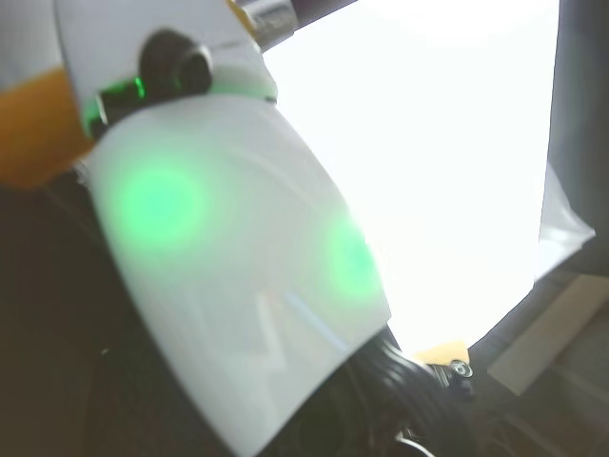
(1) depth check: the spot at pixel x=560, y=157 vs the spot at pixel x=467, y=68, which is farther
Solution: the spot at pixel x=560, y=157
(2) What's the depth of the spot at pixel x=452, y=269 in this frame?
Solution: 51.8 centimeters
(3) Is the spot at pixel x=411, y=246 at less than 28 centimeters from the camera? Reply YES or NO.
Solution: NO
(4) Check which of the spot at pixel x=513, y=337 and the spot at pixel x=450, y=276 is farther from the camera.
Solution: the spot at pixel x=513, y=337
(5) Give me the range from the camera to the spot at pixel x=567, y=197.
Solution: 58.9 centimeters
